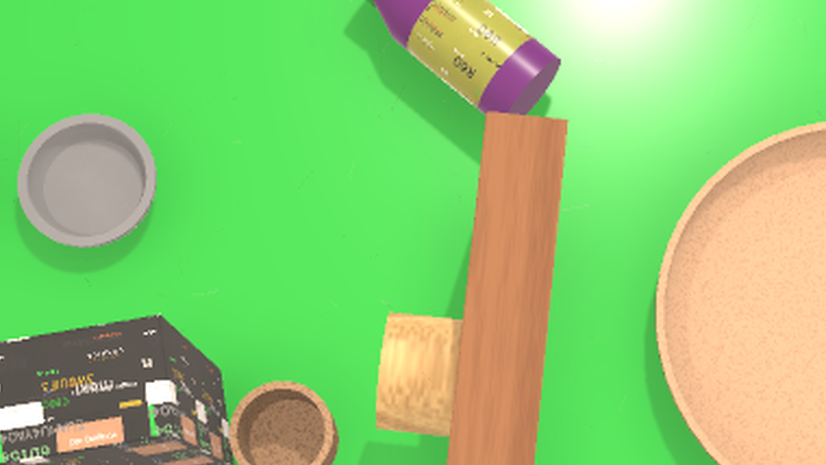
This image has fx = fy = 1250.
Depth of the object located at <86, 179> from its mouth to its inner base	11 millimetres
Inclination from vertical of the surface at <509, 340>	90°
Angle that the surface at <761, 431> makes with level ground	0°
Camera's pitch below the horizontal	74°
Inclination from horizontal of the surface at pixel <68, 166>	1°
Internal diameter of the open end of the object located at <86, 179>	56 millimetres
